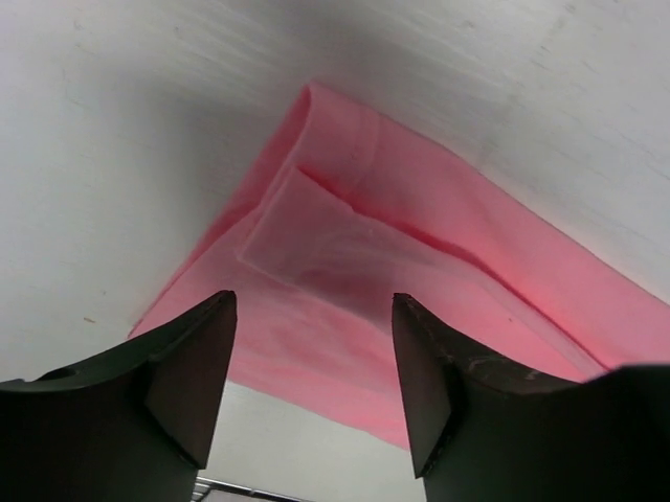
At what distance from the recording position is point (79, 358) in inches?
9.91

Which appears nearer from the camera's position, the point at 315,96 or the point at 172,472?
the point at 172,472

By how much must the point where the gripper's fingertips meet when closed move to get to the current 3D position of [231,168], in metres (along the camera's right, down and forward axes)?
(-0.030, -0.048, 0.001)

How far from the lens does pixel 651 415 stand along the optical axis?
3.4 cm

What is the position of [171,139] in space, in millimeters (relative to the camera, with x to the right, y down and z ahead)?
(-55, -41, 144)

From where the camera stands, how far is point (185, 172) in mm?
153

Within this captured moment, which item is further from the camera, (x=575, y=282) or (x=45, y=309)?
(x=45, y=309)

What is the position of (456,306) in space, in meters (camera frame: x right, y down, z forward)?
(0.060, 0.024, 0.190)

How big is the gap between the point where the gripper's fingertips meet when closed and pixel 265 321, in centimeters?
7.0

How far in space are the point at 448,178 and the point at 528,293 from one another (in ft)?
0.242

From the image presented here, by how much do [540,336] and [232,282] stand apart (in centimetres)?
15.2

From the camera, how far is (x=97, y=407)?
2.49 inches

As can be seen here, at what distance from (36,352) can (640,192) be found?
321 mm

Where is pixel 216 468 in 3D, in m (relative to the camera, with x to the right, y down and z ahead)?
(-0.098, 0.189, 0.361)

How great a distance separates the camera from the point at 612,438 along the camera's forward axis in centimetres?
3.9

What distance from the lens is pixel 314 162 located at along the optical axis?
14.5 centimetres

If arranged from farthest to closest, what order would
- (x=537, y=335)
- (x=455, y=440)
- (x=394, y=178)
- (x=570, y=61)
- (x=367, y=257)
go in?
(x=537, y=335) > (x=367, y=257) > (x=394, y=178) > (x=570, y=61) > (x=455, y=440)

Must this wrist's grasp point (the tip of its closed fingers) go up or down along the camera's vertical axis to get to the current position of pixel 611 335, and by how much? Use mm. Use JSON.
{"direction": "down", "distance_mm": 23}

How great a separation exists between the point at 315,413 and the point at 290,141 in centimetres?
19.9

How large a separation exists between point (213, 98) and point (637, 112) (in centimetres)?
13.4

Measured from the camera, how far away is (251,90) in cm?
13.0

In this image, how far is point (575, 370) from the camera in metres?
0.217

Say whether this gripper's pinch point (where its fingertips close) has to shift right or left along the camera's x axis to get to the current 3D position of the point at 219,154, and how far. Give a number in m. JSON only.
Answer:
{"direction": "left", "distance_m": 0.033}

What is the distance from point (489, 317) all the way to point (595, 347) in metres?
0.059

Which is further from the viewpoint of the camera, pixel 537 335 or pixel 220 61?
pixel 537 335

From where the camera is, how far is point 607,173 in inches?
5.53

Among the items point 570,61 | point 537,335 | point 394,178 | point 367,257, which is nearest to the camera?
point 570,61
